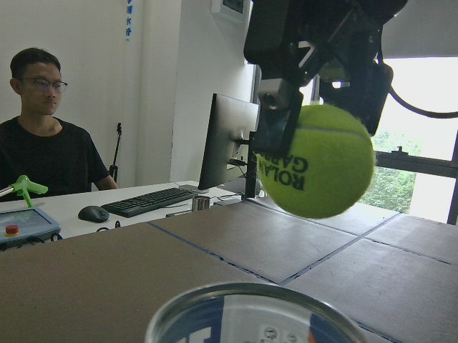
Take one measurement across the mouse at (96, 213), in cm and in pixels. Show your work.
Physical size ~ 9.4 cm
Edges: (79, 211), (108, 216)
Apparent size = sqrt((108 - 79)**2 + (216 - 211)**2) = 29 px
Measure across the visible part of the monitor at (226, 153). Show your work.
Physical size ~ 31.2 cm
Edges: (222, 183), (236, 99)
Apparent size = sqrt((236 - 222)**2 + (183 - 99)**2) = 85 px
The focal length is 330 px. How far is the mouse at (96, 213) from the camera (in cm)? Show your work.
Depth = focal length * physical size / apparent size = 330 * 9.4 / 29 = 107.0 cm
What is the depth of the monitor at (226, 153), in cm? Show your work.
Depth = focal length * physical size / apparent size = 330 * 31.2 / 85 = 121.1 cm
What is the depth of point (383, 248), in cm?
81.1
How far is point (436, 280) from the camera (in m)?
0.655
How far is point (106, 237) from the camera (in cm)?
71.7
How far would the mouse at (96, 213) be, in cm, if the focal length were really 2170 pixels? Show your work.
Depth = focal length * physical size / apparent size = 2170 * 9.4 / 29 = 703.4 cm
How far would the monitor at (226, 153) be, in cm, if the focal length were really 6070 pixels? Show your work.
Depth = focal length * physical size / apparent size = 6070 * 31.2 / 85 = 2228.0 cm
